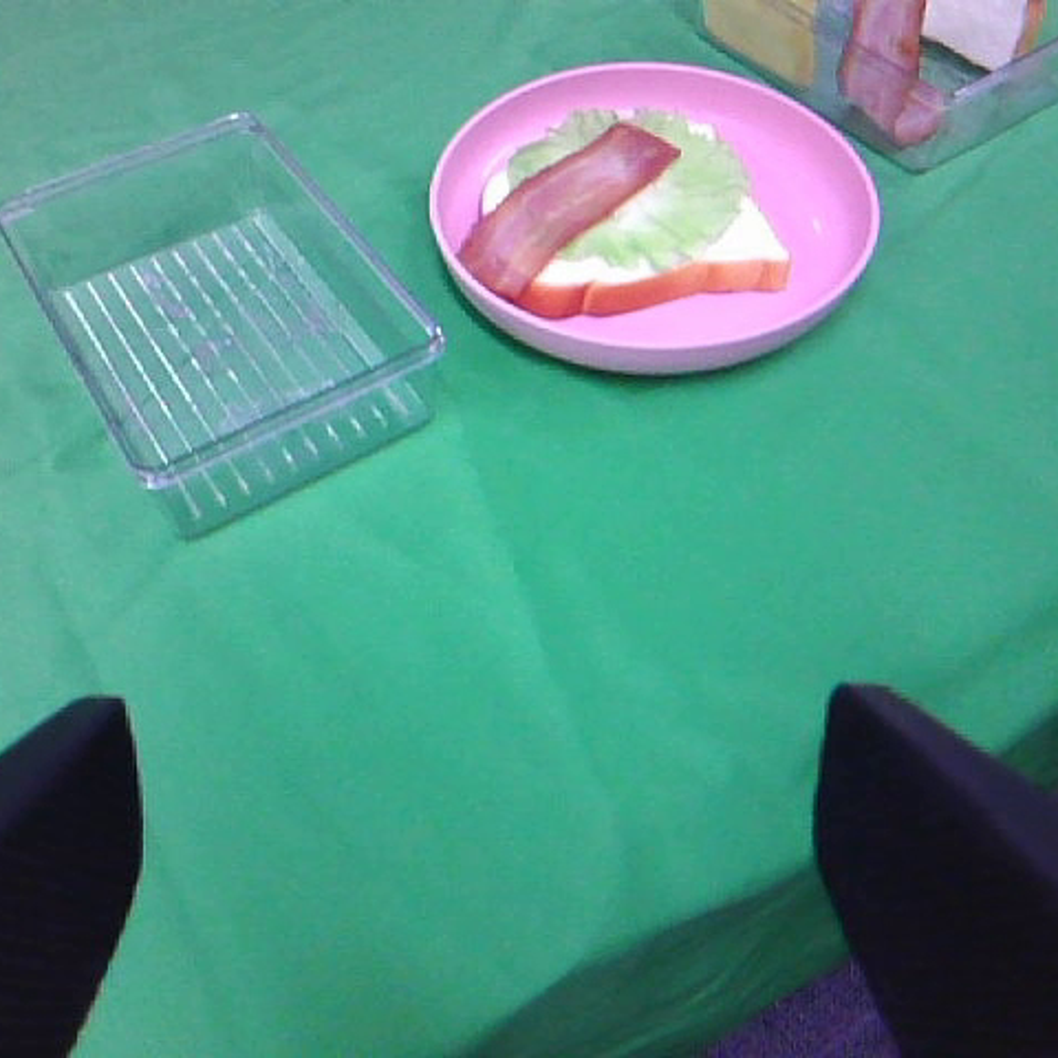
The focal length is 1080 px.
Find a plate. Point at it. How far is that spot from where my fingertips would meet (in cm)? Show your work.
Where the fingertips would meet: at (473, 766), depth ≈ 12.1 cm
Plate: at (814, 188), depth ≈ 54.4 cm
Forward = object depth - fingertip depth = 54.4 - 12.1 = 42.3 cm
Right of the fingertips ≈ 16.9 cm
Down from the fingertips ≈ -17.7 cm
Distance = √(forward² + right² + down²) = √(42.3² + 16.9² + (-17.7)²) = 48.9 cm
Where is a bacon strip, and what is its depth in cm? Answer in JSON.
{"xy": [563, 199], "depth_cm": 51.8}
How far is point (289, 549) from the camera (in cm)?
43.8
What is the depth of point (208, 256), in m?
0.55
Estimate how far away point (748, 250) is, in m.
0.50
